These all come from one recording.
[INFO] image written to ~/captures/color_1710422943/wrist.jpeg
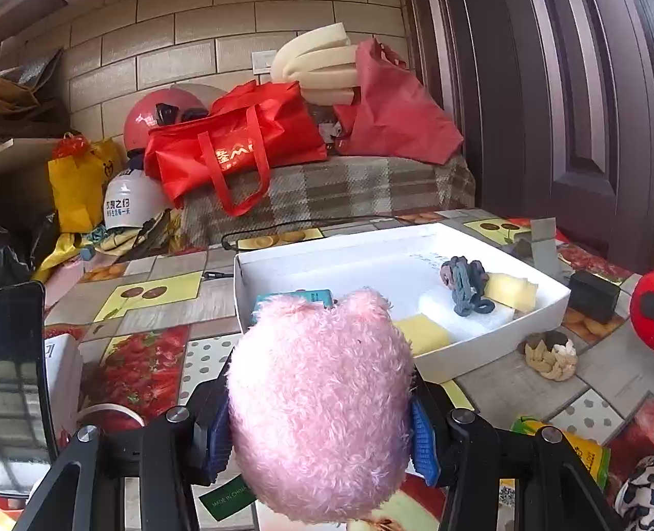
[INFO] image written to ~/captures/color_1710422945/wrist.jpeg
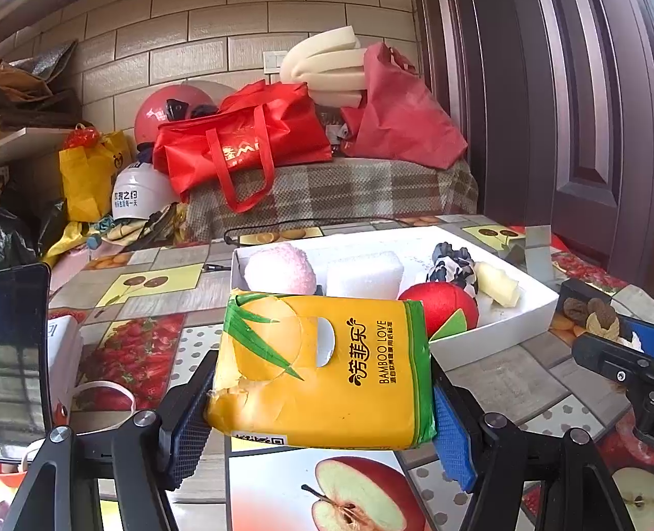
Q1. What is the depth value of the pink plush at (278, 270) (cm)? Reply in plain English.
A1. Somewhere near 25.1 cm.

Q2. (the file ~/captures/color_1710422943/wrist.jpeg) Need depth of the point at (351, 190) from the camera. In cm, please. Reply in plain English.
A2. The camera is 70.1 cm from the point at (351, 190).

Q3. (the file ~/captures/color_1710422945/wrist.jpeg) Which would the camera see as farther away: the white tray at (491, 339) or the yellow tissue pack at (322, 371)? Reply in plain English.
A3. The white tray is the more distant one.

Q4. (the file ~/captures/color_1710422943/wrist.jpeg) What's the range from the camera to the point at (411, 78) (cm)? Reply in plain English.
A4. It's roughly 66.8 cm from the lens.

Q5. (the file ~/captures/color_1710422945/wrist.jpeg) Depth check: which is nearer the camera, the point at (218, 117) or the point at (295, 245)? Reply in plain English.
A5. The point at (295, 245), I think.

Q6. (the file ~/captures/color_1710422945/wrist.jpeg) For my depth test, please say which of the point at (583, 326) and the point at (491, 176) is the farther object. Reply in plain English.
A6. The point at (491, 176) is the farther one.

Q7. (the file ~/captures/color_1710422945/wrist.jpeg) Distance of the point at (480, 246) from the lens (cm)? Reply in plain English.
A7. That's 48.8 cm.

